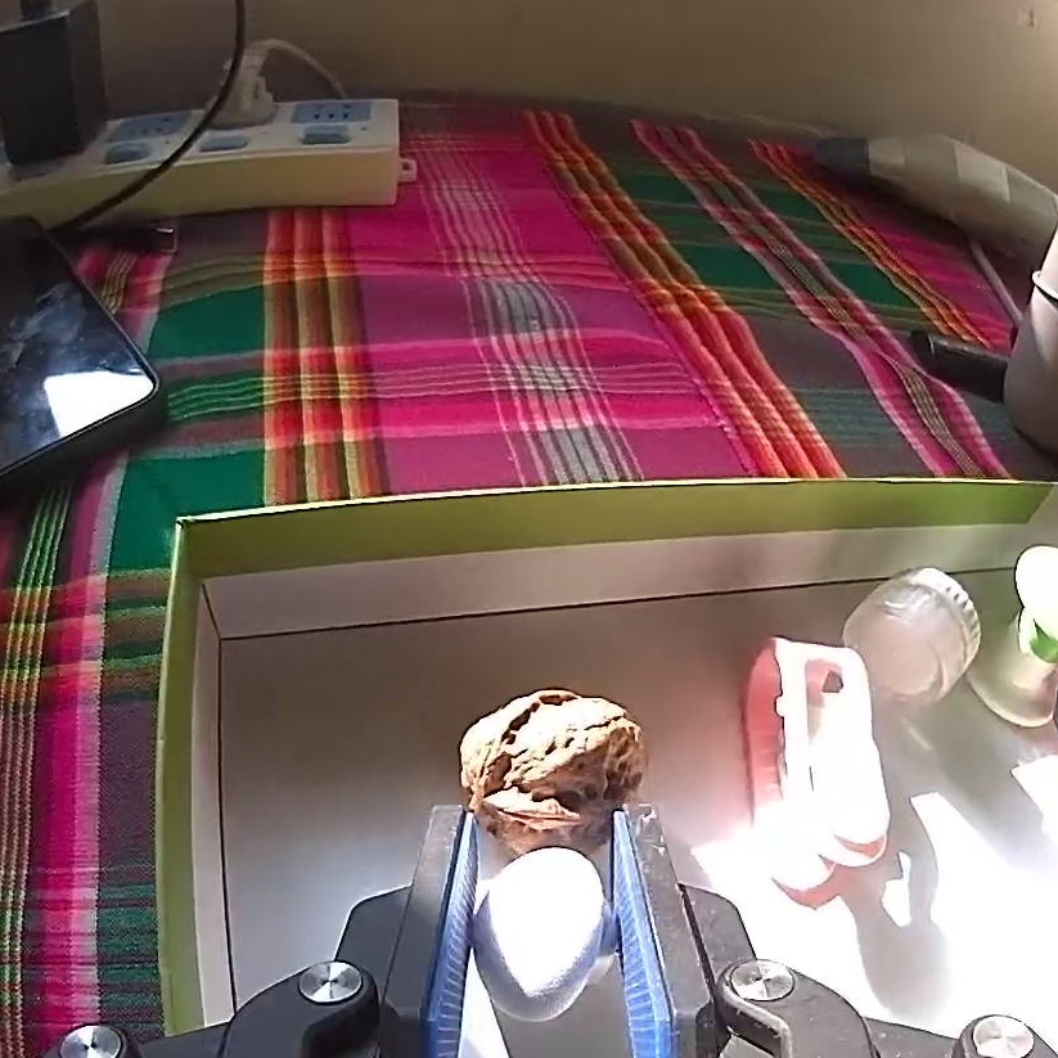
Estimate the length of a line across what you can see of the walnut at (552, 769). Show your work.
Real size ≈ 3.1 cm
Edges: (459, 777), (646, 763)
Size in the image = sqrt((646 - 459)^2 + (777 - 763)^2) = 188 px
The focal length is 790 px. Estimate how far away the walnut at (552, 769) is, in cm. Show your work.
Depth = focal length * real size / size in the image = 790 * 3.1 / 188 = 13.0 cm
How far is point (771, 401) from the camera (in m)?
0.231
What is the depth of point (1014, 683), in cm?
17.1
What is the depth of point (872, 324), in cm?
28.1
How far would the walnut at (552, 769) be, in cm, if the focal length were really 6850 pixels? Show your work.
Depth = focal length * real size / size in the image = 6850 * 3.1 / 188 = 113.0 cm
